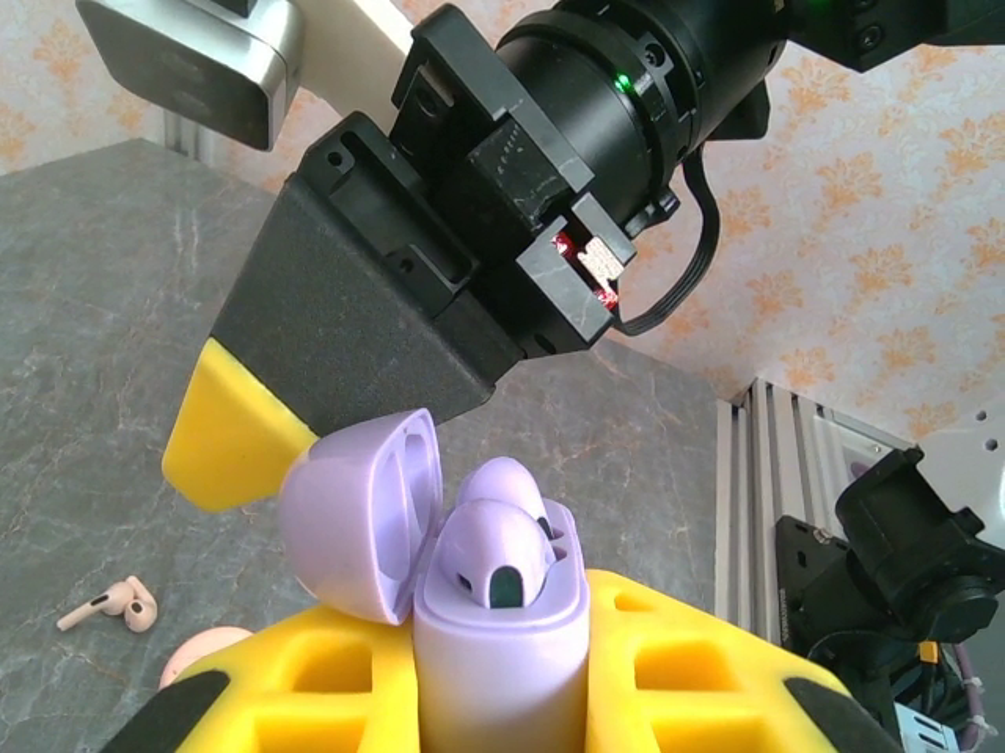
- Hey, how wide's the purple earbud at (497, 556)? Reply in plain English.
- A gripper closing on the purple earbud at (497, 556) needs an opening of about 13 millimeters.
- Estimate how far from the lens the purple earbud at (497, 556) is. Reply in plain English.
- The depth at the purple earbud at (497, 556) is 66 millimeters.
